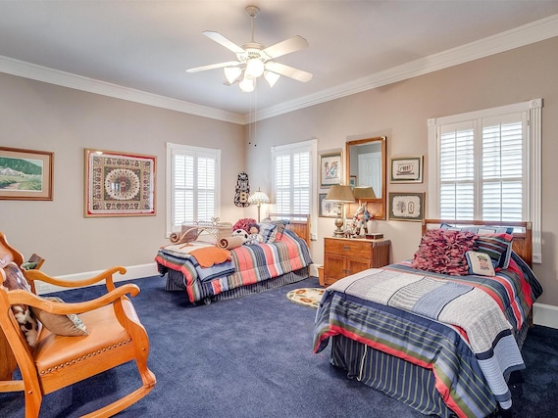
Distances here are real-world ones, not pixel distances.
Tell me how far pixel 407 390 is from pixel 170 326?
221cm

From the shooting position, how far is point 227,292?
4041 mm

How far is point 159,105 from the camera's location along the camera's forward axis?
17.5 ft

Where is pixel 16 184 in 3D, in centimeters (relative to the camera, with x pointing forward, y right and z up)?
(409, -326, 30)

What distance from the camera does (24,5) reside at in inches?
113

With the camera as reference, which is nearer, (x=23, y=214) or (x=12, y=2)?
(x=12, y=2)

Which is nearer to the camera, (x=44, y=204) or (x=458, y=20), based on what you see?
(x=458, y=20)

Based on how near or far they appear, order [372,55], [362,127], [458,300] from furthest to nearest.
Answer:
1. [362,127]
2. [372,55]
3. [458,300]

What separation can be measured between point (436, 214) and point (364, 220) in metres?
0.89

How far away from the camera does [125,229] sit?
5037mm

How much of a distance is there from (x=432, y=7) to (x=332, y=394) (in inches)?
126

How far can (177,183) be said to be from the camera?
559 centimetres

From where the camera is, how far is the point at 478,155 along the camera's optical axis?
352 cm

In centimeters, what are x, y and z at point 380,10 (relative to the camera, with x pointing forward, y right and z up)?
(287, 91, 177)

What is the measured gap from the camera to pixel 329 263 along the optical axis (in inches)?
176

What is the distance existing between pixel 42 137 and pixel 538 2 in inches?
221

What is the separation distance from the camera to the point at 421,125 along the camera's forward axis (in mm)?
3977

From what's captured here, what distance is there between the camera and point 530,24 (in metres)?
3.10

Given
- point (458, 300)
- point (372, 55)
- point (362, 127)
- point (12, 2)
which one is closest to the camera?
point (458, 300)

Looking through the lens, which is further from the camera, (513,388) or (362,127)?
(362,127)

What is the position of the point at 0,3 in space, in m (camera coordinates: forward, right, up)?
(2.85, -2.40, 1.78)

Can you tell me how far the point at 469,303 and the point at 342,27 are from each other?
271 centimetres

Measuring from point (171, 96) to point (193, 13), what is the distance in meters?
2.58
